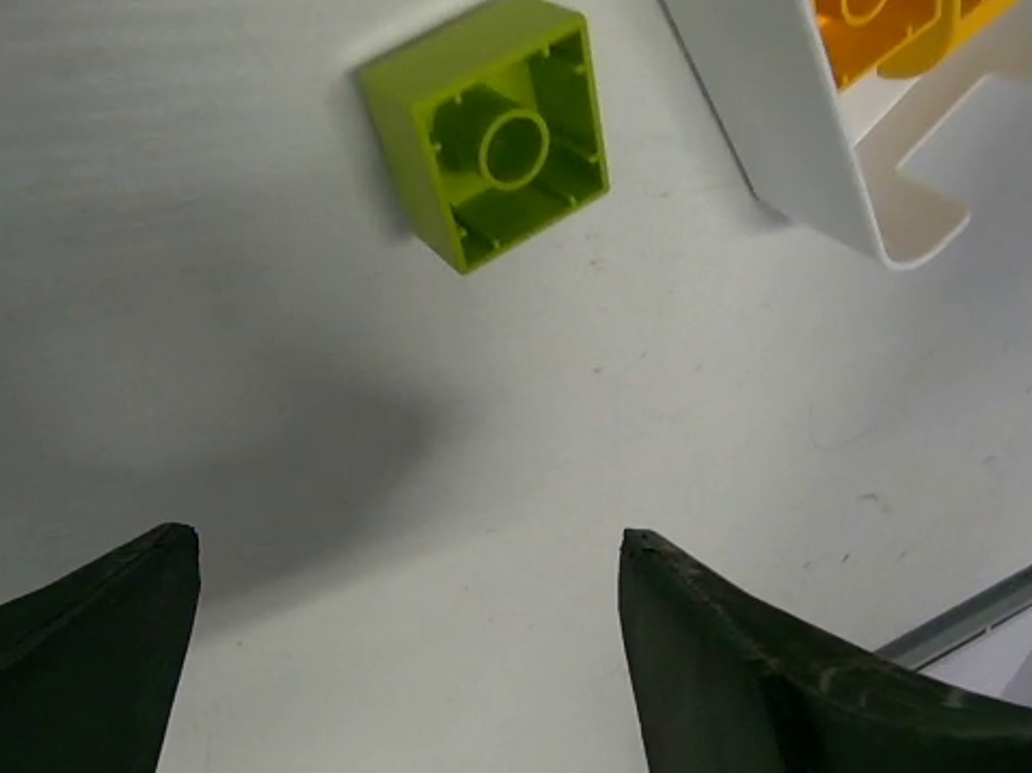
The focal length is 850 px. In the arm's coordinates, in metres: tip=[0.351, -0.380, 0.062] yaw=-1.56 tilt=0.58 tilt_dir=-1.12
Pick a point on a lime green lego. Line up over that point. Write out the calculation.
Lime green lego: pixel (486, 109)
Going straight down, the gripper lands at: (309, 428)
Error right in the image ~ 0.027 m
Error up in the image ~ 0.066 m
Image right, in the arm's axes = (cos(yaw), sin(yaw)) = (cos(-1.56), sin(-1.56)) = (0.011, -1.000)
Image up, in the arm's axes = (-sin(yaw), cos(yaw)) = (1.000, 0.011)
Move = error right * image right + error up * image up = 0.027 * (0.011, -1.000) + 0.066 * (1.000, 0.011) = (0.066, -0.026) m
Target = tip + move = (0.351, -0.380) + (0.066, -0.026) = (0.417, -0.406) m
Distance to move = sqrt(0.066**2 + (-0.026)**2) = 0.071 m
Lined up before the move (within 0.02 m)? 0.071 >= 0.02, so no
